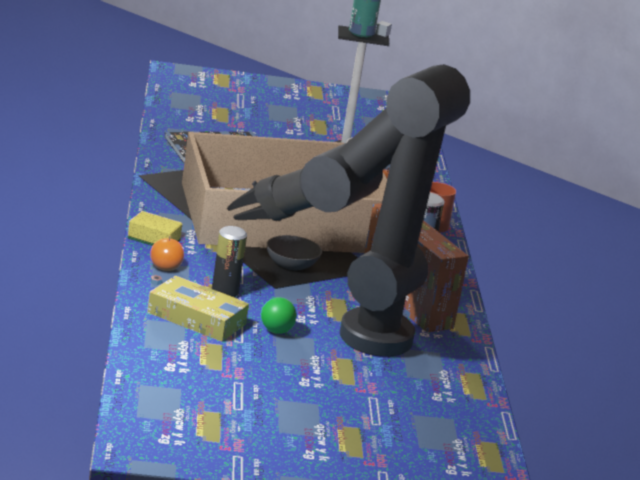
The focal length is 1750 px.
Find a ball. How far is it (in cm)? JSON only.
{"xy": [278, 315], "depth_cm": 320.2}
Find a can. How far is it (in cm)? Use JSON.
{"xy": [229, 260], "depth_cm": 329.5}
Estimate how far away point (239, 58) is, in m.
7.29
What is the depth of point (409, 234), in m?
3.15
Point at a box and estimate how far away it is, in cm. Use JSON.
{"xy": [198, 308], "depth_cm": 318.8}
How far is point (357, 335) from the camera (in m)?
3.21
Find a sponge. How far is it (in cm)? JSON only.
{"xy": [153, 228], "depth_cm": 348.0}
